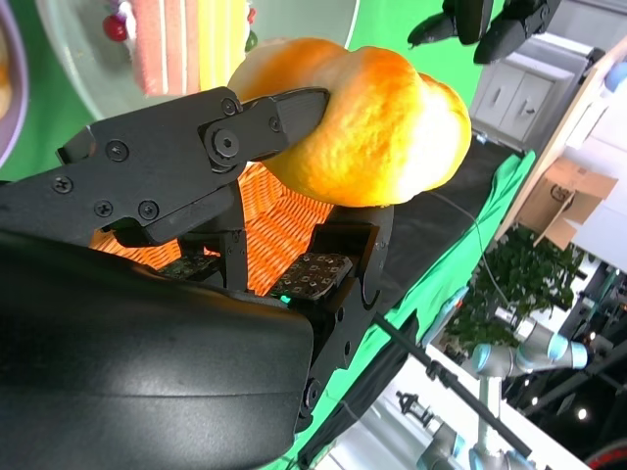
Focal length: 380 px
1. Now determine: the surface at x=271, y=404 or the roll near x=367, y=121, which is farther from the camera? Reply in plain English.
That would be the roll near x=367, y=121.
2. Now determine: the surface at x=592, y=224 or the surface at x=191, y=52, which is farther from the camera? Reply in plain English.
That would be the surface at x=592, y=224.
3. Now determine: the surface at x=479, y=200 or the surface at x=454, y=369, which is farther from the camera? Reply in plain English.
That would be the surface at x=454, y=369.
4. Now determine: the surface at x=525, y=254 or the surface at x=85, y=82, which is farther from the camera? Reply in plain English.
That would be the surface at x=525, y=254.
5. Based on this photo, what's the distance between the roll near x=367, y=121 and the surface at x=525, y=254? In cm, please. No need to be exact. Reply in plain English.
Somewhere around 535 centimetres.
